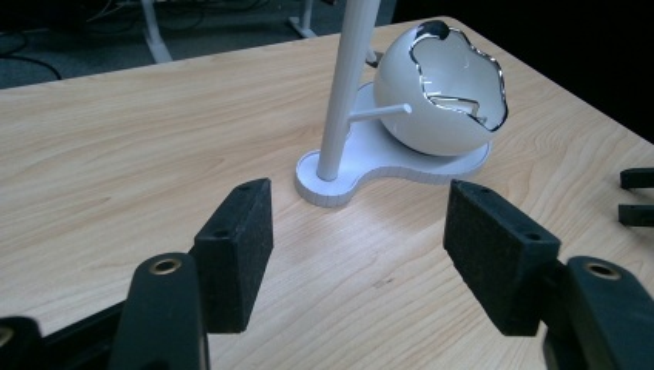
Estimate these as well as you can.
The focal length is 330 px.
Which is closer to where the photo was taken from, point (466, 48) or point (434, 285)? Answer in a sentence.
Answer: Of point (434, 285) and point (466, 48), the one nearer the lens is point (434, 285).
Which is closer to where the photo was taken from, point (151, 130) or point (57, 299)? Answer in a sentence.
Answer: Of point (57, 299) and point (151, 130), the one nearer the lens is point (57, 299).
Which is closer to where the photo was taken from, point (579, 221) or point (278, 204)? Answer in a sentence.
Answer: Of point (278, 204) and point (579, 221), the one nearer the lens is point (278, 204).
how far point (278, 204) from point (434, 285)
Answer in centimeters. Answer in a sentence.
Answer: Taking depth into account, point (278, 204) and point (434, 285) are 14.8 centimeters apart.
